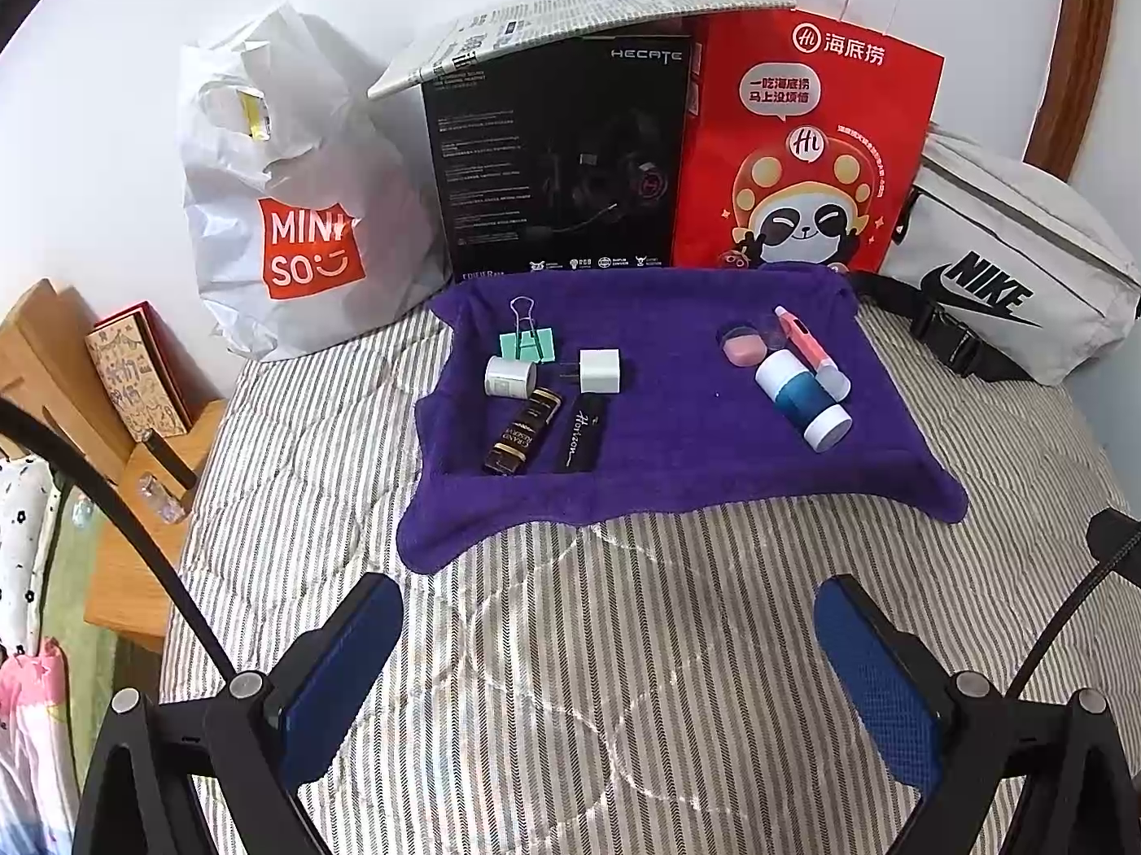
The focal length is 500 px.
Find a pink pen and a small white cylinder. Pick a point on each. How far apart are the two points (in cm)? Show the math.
Pink pen: at (803, 341), depth ~ 39.6 cm
Small white cylinder: at (509, 377), depth ~ 34.6 cm
Difference in the image plane ~ 23.9 cm
Depth difference = 39.6 - 34.6 = 5.0 cm
Straight-line distance = sqrt(difference in the image plane**2 + depth difference**2) = sqrt(23.9**2 + 5.0**2) = 24.4 cm
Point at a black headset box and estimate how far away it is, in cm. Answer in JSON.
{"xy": [560, 156], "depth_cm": 36.1}
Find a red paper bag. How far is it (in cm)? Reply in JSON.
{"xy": [811, 140], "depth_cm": 35.0}
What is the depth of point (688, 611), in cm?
27.8
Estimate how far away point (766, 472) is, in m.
0.29
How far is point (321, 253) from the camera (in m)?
0.31
